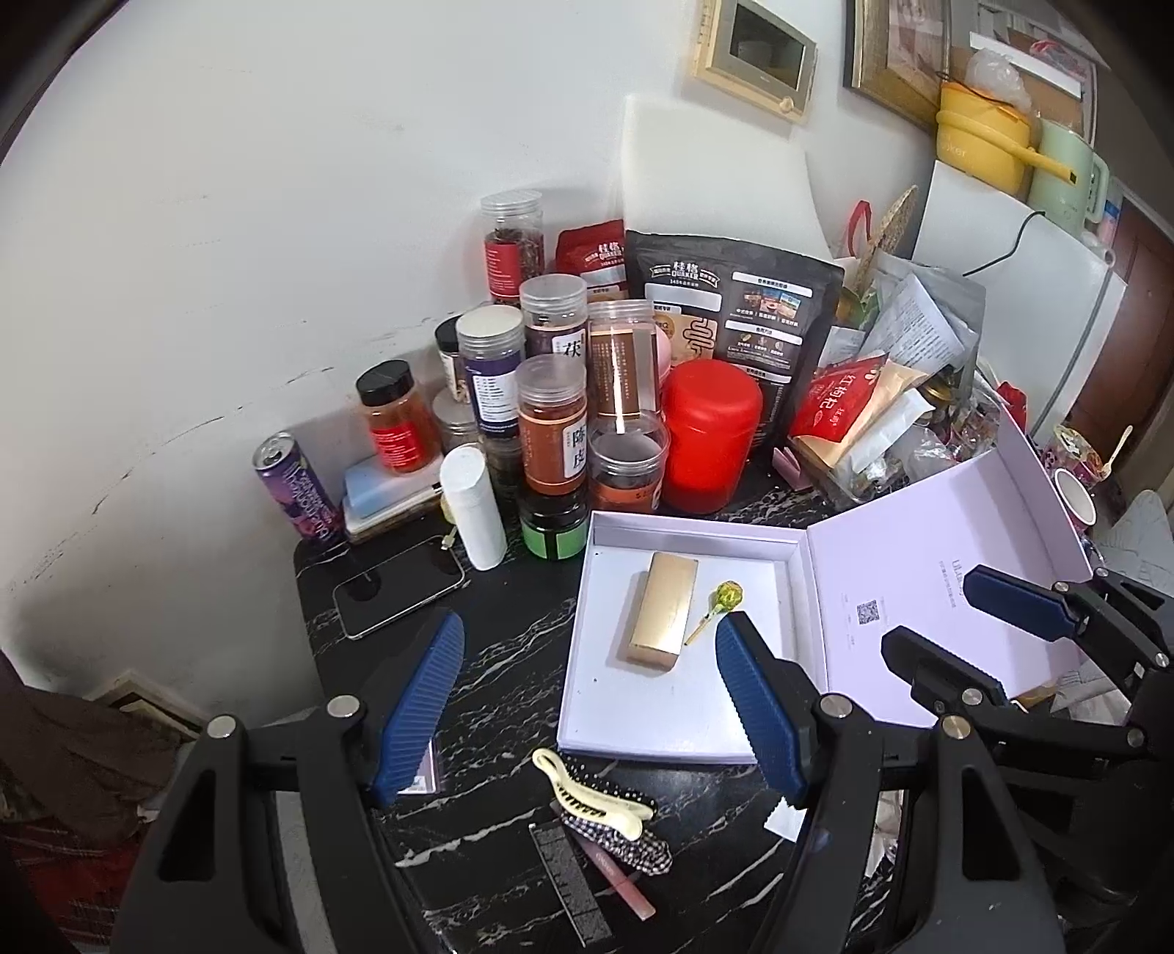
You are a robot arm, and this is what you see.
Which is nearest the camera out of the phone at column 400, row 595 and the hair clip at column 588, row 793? The hair clip
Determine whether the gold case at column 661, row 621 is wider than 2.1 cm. Yes
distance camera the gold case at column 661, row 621 Approximately 37.3 cm
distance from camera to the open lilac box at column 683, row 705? Approximately 35.9 cm
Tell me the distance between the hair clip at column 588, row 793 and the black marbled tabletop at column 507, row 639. Approximately 16.9 cm
